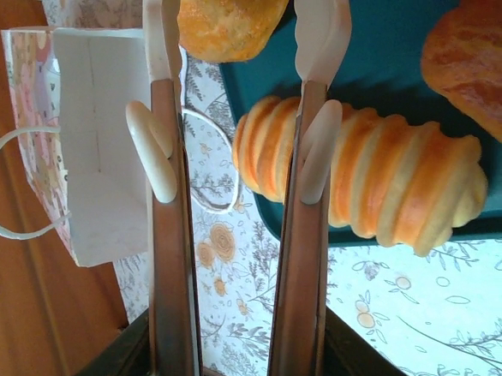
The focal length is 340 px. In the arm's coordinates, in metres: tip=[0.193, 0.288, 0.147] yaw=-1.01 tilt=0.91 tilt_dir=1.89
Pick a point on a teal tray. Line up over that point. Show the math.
Teal tray: pixel (379, 76)
Going straight down, the gripper lands at: (397, 239)
Error right in the picture ≈ -0.036 m
Error up in the picture ≈ 0.074 m
Picture right, in the arm's axes = (cos(yaw), sin(yaw)) = (cos(-1.01), sin(-1.01)) = (0.532, -0.847)
Picture up, in the arm's axes = (-sin(yaw), cos(yaw)) = (0.847, 0.532)
Move = error right × picture right + error up × picture up = -0.036 × (0.532, -0.847) + 0.074 × (0.847, 0.532) = (0.044, 0.070) m
Goal = tip + move = (0.193, 0.288) + (0.044, 0.070) = (0.237, 0.358) m
Distance to move = √(0.044² + 0.070²) = 0.083 m
Lined up already (within 0.02 m)? 0.083 ≥ 0.02, so no
